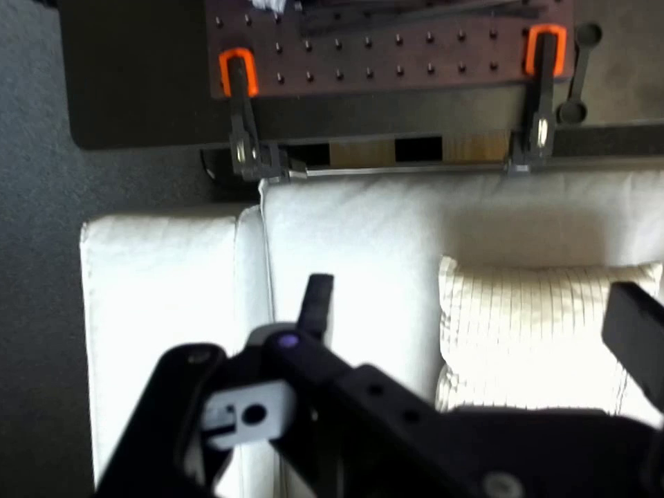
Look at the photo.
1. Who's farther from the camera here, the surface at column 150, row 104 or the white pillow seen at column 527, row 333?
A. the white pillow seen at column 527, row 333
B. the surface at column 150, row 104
A
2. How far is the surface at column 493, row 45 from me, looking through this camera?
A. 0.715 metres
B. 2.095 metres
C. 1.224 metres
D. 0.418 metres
D
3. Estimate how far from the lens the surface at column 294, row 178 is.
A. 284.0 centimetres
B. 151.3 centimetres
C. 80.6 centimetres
C
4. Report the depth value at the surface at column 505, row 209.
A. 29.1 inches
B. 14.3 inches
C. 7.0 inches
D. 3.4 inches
A
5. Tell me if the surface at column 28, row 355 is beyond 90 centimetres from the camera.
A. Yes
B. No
A
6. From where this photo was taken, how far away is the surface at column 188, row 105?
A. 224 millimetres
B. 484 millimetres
B
